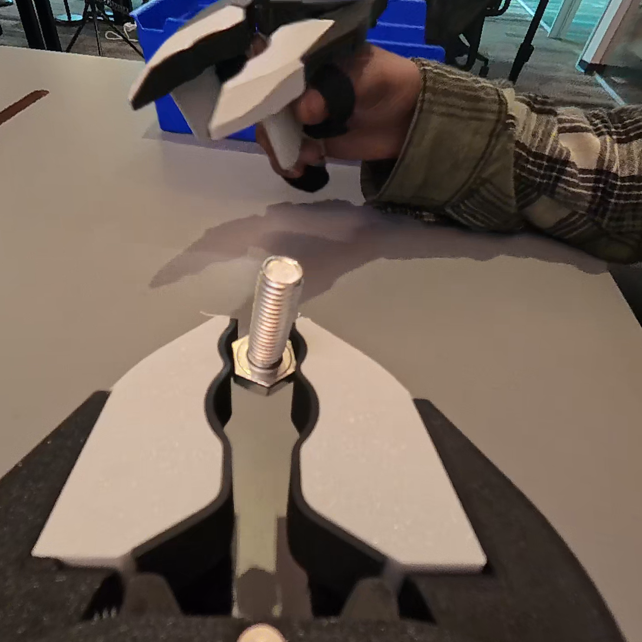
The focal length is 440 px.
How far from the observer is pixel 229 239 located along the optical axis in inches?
13.52

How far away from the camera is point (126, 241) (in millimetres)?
324

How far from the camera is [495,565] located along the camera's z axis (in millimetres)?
65

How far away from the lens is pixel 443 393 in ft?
0.85

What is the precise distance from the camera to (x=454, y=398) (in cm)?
25.7

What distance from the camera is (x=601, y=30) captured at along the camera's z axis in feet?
12.10

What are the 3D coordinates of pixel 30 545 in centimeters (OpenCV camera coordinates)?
(-4.3, 3.3, 5.6)

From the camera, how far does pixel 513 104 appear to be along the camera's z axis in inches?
13.89

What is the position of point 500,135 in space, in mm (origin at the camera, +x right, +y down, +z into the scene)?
(123, -128, 341)

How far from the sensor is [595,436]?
9.96 inches

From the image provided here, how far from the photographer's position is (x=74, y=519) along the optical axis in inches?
2.40
